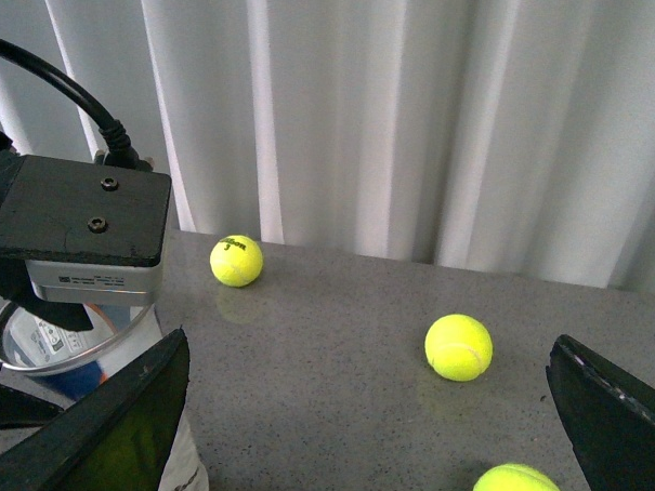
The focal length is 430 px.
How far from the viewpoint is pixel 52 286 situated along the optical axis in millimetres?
154

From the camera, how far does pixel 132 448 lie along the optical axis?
0.252 feet

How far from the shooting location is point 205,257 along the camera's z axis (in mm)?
659

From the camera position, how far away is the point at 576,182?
57.5 cm

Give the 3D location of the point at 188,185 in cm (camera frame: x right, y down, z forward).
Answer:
(-21.7, -9.4, 67.3)

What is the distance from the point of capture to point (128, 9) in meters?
0.565

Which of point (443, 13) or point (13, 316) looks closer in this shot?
point (13, 316)

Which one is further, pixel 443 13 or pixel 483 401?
pixel 443 13

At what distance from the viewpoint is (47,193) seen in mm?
159

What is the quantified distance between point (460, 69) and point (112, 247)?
20.09 inches

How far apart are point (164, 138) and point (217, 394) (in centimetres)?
41.4

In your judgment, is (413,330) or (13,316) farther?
(413,330)

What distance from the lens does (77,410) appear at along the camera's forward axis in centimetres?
7.2

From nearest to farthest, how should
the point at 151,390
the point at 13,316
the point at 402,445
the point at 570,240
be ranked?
the point at 151,390
the point at 13,316
the point at 402,445
the point at 570,240

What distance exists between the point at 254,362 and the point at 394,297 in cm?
20.9

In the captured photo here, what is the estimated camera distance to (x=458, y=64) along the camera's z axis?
1.766ft

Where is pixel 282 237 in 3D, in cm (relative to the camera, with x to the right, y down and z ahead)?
(-7.2, -1.3, 68.5)

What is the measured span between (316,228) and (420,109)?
249 mm

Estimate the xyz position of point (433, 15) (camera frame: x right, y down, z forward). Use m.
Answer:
(0.122, -0.264, 0.493)

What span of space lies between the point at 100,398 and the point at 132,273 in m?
0.085

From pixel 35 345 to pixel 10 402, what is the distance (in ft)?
0.097

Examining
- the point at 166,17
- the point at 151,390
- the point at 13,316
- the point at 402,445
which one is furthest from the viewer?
the point at 166,17

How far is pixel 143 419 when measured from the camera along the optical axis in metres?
0.080
